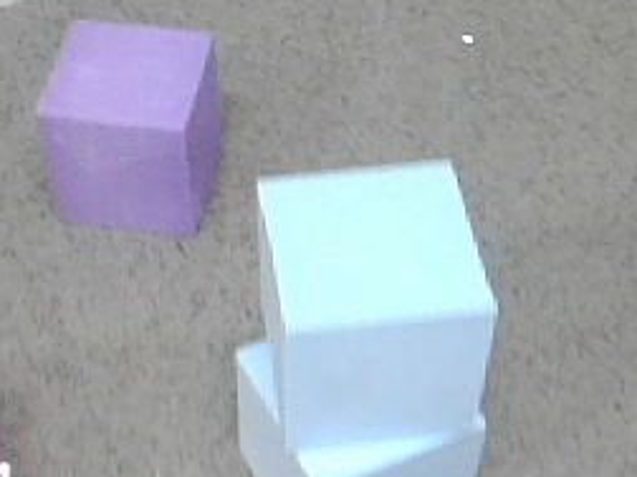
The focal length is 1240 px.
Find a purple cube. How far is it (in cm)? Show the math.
Position in the image: (132, 109)
Endpoints: (119, 225), (140, 27)
Span in the image = sqrt((140 - 119)**2 + (225 - 27)**2) = 199 px
Real span ~ 8.0 cm
Distance from the camera = focal length * real span / span in the image = 1240 * 8.0 / 199 = 49.8 cm
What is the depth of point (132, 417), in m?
0.46
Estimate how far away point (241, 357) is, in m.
0.40
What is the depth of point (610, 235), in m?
0.51
